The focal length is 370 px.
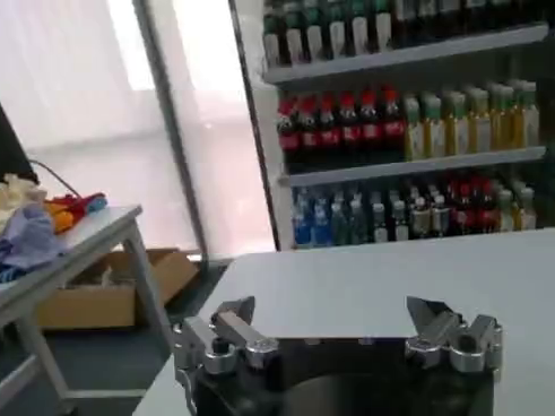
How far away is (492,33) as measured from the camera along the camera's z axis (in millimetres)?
1091

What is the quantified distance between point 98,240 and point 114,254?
4.650 ft

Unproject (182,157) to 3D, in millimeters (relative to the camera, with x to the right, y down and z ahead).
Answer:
(-502, -269, 2040)

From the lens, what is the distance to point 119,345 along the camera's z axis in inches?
67.82

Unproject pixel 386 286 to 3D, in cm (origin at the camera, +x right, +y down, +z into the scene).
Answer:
(13.8, 9.9, 46.1)

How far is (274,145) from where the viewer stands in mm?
1325

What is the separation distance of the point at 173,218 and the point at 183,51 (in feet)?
2.979

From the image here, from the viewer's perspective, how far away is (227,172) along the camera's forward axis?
2.043 metres

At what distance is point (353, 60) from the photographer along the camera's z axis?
3.820 ft

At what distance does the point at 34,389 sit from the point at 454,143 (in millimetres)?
1837

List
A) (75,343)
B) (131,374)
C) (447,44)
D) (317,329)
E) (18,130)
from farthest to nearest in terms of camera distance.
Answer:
1. (18,130)
2. (75,343)
3. (131,374)
4. (447,44)
5. (317,329)

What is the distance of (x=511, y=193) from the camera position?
1.200 m

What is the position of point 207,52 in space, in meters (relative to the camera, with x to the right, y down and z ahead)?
(-0.338, -0.759, 1.849)

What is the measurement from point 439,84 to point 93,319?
73.60 inches

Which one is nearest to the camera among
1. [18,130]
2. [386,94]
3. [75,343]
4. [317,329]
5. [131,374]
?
[317,329]

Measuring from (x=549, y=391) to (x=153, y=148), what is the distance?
2.057 m

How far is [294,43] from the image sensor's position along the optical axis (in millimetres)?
1213

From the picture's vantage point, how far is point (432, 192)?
1.320 meters

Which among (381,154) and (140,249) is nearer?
(140,249)

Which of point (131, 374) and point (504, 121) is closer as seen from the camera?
point (504, 121)

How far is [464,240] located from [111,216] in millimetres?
861

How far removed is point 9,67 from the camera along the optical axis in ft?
6.768

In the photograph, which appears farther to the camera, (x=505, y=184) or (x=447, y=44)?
(x=505, y=184)
